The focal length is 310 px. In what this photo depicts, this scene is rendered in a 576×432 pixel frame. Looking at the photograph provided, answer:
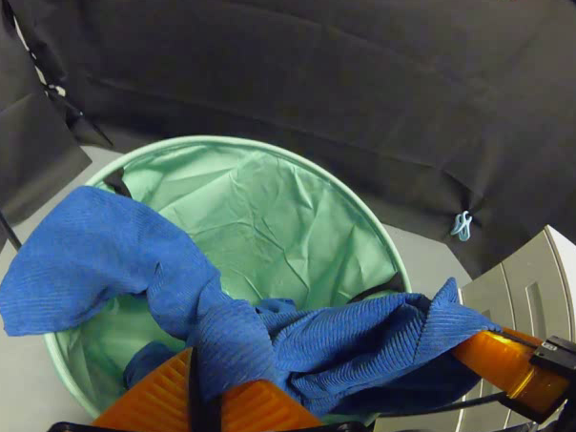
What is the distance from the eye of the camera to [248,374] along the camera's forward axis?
0.397ft

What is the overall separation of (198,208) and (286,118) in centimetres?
57.2

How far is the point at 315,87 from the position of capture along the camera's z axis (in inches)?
30.96

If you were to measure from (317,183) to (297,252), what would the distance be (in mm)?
146

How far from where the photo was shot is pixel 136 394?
0.092 metres

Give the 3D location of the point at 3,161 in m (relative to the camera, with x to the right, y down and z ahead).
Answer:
(-0.735, -0.176, 0.532)

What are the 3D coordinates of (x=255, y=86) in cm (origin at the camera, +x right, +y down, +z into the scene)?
(-7.2, -41.0, 78.0)

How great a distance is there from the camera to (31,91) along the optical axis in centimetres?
56.5

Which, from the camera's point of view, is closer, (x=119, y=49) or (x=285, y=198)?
(x=285, y=198)

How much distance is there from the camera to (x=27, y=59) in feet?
1.660

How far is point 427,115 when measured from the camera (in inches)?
33.37

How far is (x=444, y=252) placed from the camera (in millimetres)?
1341

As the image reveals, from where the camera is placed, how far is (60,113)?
2.308ft

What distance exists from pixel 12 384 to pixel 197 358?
632 mm

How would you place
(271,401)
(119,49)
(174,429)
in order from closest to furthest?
(174,429)
(271,401)
(119,49)

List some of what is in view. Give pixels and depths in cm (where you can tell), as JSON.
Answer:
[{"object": "hamper", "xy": [264, 196], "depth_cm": 46.2}, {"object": "garment", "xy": [131, 263]}, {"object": "black wall", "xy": [312, 63], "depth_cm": 72.2}]

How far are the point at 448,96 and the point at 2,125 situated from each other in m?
1.287

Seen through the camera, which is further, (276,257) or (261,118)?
(261,118)
